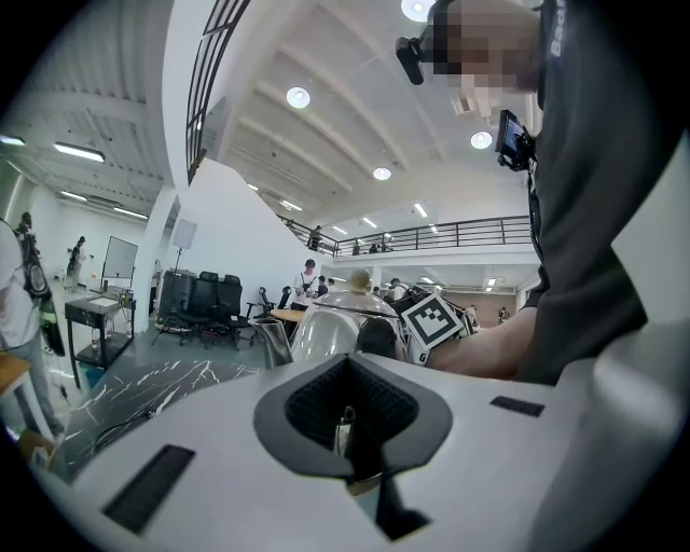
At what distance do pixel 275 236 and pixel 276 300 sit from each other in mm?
1653

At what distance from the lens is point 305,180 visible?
6.694 meters

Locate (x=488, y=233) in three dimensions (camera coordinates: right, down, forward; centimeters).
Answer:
(393.6, -112.4, 352.8)

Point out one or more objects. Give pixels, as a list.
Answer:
- kettle [323, 328]

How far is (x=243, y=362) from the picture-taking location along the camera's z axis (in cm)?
184.3

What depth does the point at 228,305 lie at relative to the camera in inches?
84.96

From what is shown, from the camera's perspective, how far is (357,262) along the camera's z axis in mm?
5784

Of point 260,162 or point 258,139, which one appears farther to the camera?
point 260,162

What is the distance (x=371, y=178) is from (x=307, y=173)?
270.5cm

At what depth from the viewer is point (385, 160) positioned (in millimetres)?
5065

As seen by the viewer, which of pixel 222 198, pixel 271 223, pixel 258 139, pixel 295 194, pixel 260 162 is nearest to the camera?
pixel 222 198

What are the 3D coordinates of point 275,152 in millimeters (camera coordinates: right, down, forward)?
(-2713, -4774, 5202)

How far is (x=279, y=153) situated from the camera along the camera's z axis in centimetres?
526.3

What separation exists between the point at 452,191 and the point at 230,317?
687.1 cm

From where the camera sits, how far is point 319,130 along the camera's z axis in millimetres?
4264

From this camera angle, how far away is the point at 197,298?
218.7 cm

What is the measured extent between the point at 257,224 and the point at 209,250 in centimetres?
127.4

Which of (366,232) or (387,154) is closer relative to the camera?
(387,154)
